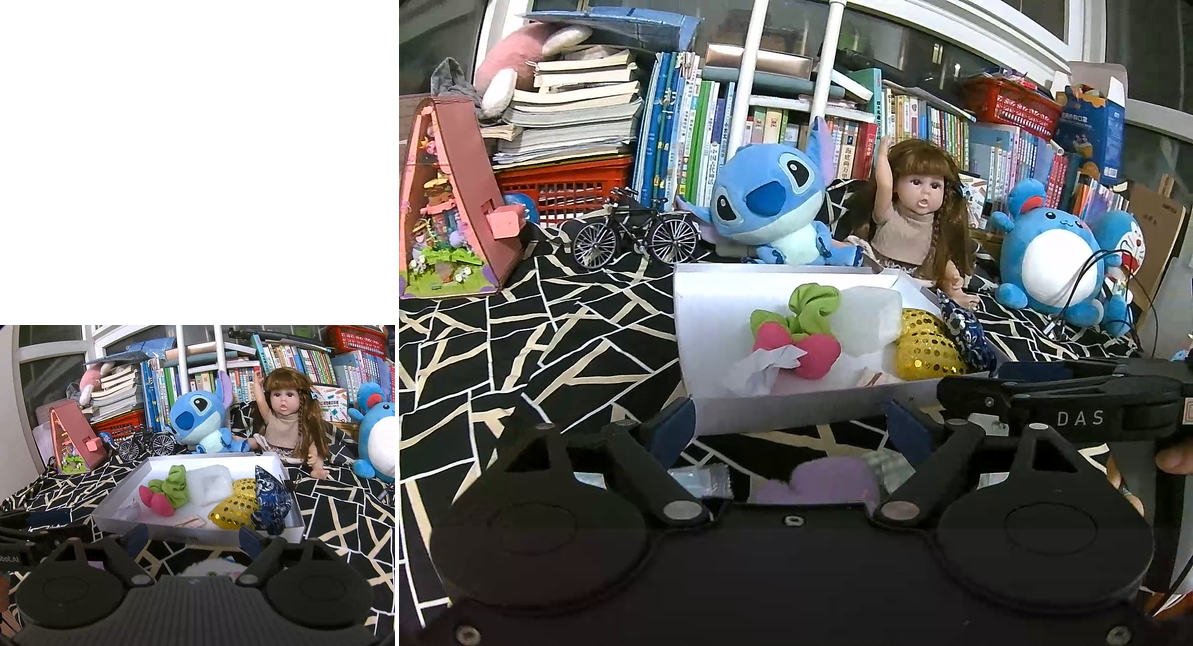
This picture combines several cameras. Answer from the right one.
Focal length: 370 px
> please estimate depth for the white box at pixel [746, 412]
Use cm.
23.3cm.
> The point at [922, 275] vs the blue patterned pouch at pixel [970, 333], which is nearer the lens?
The blue patterned pouch at pixel [970, 333].
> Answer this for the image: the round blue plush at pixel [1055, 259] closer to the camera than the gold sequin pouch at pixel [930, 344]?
No.
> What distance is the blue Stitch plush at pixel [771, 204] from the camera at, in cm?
42.2cm.
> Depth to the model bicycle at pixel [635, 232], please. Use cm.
46.8cm.
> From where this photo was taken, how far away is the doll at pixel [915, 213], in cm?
50.0cm.
